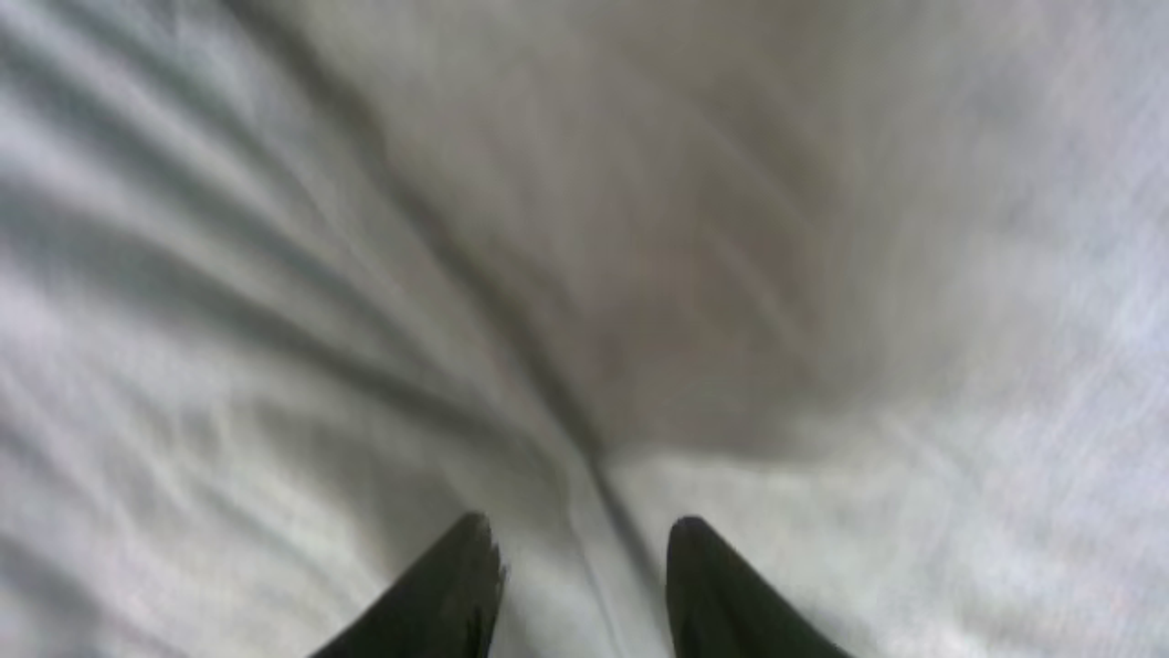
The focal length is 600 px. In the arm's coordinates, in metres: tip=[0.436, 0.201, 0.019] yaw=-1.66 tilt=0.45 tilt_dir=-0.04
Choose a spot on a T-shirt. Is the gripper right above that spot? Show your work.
T-shirt: at (548, 413)
Spot straight below the gripper: (581, 505)
Offset right in the picture ≈ -0.007 m
Offset up in the picture ≈ 0.018 m
Picture right, in the arm's axes = (cos(yaw), sin(yaw)) = (cos(-1.66), sin(-1.66)) = (-0.089, -0.996)
Picture up, in the arm's axes = (-sin(yaw), cos(yaw)) = (0.996, -0.089)
Move = offset right × picture right + offset up × picture up = -0.007 × (-0.089, -0.996) + 0.018 × (0.996, -0.089) = (0.019, 0.005) m
New position = tip + move = (0.436, 0.201) + (0.019, 0.005) = (0.455, 0.206) m
Distance to move = √(0.019² + 0.005²) = 0.01965 m
Lined up (within 0.02 m)? 0.01965 < 0.02, so yes
